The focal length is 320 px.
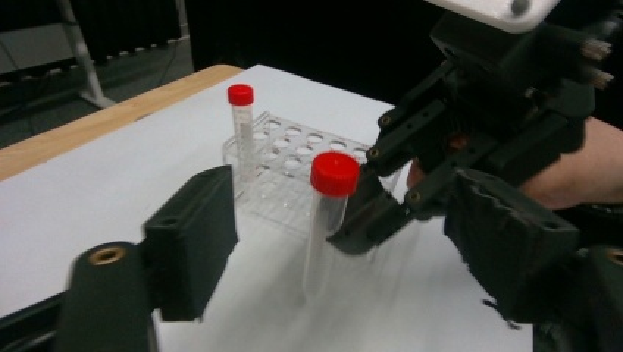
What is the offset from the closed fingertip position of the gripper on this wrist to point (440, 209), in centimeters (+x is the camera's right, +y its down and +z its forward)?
(5.1, 0.8, 3.7)

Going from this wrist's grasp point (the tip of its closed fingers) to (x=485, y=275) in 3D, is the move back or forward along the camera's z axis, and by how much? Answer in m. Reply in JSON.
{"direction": "back", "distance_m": 0.034}

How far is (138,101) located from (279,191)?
36.7cm

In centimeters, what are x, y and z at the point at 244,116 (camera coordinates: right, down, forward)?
(-5.6, -5.1, 26.8)

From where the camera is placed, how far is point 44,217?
297 millimetres

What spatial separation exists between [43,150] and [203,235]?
0.454 metres

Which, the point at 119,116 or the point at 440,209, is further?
the point at 119,116

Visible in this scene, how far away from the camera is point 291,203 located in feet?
0.975

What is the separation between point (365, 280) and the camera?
276 mm

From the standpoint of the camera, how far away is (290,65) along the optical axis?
48.96 inches

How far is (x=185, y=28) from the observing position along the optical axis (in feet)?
8.310

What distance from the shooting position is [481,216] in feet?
0.265

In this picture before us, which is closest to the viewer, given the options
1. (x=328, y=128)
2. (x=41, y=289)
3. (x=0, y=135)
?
(x=41, y=289)

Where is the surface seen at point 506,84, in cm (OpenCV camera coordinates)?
(8.3, -4.0, 13.5)

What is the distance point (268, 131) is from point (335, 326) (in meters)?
0.188

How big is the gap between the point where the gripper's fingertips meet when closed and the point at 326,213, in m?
0.040

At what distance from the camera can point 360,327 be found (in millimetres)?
244

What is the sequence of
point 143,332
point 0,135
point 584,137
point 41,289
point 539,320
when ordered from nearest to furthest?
point 143,332, point 539,320, point 584,137, point 41,289, point 0,135

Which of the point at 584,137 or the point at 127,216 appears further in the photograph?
the point at 127,216

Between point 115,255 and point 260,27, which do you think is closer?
point 115,255

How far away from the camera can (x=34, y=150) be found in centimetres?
40.1

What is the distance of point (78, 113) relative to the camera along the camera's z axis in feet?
5.060

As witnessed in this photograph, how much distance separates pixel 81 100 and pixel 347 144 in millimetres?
1844

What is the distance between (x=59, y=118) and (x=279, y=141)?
5.543ft

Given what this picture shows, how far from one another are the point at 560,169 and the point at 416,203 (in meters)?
0.082

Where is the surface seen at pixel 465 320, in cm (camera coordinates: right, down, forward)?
(12.3, 11.6, 25.5)

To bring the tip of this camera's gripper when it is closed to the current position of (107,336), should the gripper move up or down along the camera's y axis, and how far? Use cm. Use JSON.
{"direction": "down", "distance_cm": 1.6}
